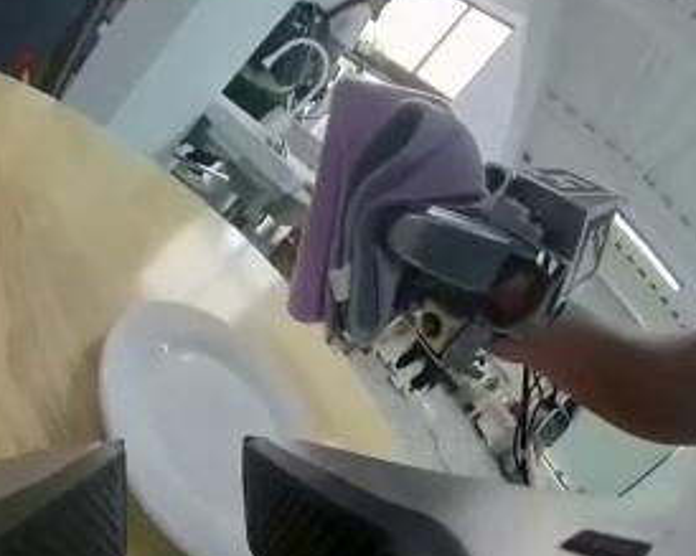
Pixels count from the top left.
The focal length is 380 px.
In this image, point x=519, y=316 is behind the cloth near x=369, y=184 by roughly 7.5 cm.
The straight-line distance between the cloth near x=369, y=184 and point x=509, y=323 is 12.9 cm.
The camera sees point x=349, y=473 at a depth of 8.2 cm.
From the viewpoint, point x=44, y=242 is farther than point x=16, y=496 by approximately 10.1 cm.
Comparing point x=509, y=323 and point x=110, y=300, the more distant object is point x=509, y=323.
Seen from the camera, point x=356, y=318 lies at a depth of 16.7 cm.
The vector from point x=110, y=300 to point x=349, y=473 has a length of 14.8 cm.
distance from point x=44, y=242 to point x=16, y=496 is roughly 14.9 cm
